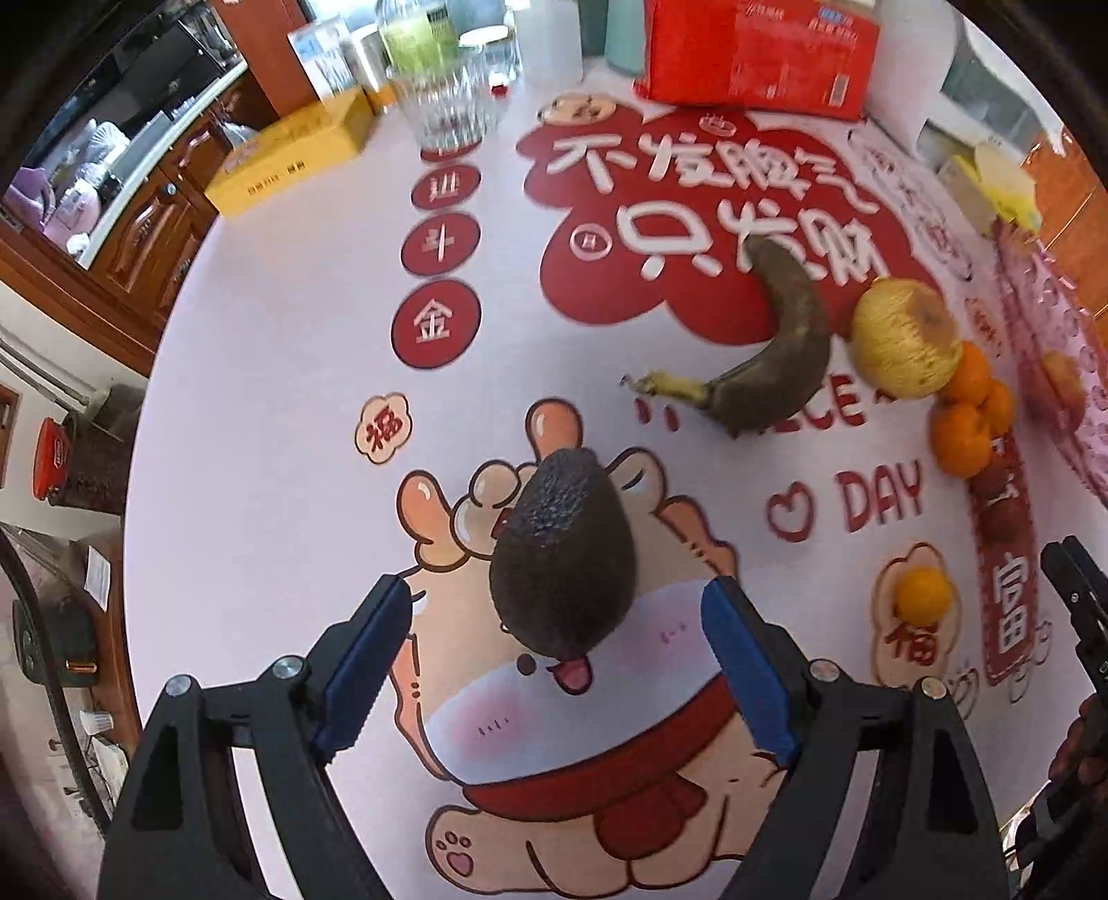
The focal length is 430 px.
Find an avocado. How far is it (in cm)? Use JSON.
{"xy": [562, 550], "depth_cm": 14.3}
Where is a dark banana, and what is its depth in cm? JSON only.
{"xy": [775, 347], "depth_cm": 18.1}
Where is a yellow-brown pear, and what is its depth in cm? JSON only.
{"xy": [903, 340], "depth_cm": 15.0}
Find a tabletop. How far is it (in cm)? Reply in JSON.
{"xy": [278, 388], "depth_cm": 23.2}
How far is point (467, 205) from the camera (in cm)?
25.6
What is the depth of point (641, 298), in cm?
22.2
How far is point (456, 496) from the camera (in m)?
0.203
